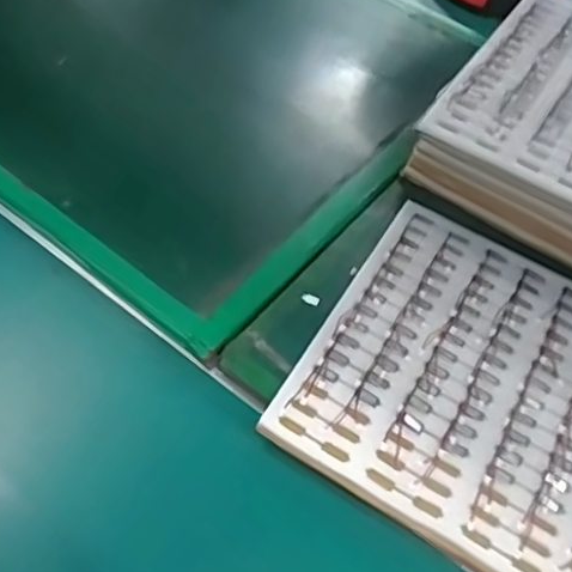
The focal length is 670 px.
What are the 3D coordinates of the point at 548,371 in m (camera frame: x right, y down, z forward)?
(0.177, 0.060, 0.476)

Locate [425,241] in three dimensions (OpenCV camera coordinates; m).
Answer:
(0.104, -0.033, 0.528)

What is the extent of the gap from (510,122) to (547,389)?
19.3cm

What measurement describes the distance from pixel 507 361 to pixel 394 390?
88 mm

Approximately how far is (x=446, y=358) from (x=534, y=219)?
5.87 inches

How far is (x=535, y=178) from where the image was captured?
0.49 meters

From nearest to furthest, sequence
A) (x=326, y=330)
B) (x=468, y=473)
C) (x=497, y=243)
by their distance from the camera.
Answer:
(x=468, y=473)
(x=326, y=330)
(x=497, y=243)

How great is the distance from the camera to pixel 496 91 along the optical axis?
0.53 meters

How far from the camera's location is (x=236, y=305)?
47.6 centimetres

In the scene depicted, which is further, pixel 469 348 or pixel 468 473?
pixel 469 348

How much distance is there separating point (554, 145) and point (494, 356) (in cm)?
15.7

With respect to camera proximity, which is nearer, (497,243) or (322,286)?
(322,286)

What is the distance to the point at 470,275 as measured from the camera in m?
0.52

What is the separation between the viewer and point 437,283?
1.664 feet

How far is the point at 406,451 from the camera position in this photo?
422 mm

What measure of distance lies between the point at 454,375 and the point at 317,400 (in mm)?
98

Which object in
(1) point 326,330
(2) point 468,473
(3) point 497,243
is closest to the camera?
(2) point 468,473

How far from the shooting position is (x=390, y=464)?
0.41 m

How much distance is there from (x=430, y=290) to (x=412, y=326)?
0.04 meters

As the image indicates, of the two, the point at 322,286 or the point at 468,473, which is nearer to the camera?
the point at 468,473

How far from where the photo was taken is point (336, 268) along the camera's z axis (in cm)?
51.5

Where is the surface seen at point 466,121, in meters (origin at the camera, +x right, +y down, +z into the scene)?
(0.128, -0.118, 0.509)

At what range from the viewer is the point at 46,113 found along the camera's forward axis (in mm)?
904
